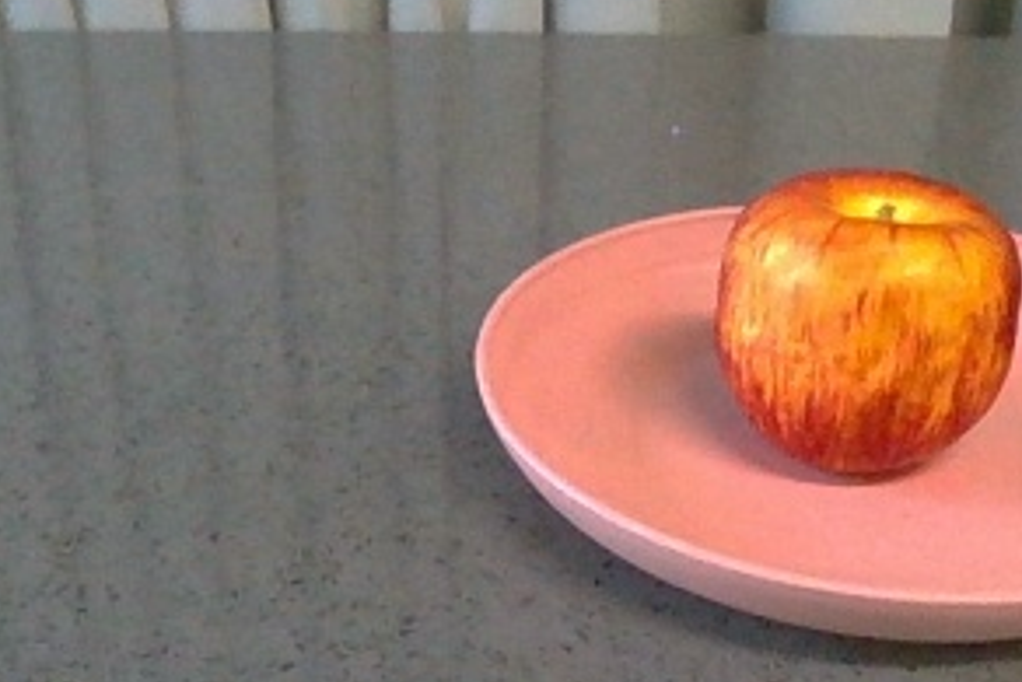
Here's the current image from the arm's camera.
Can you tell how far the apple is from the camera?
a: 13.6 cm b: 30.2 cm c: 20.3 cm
b
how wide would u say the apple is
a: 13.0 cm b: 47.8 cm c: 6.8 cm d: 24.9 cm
c
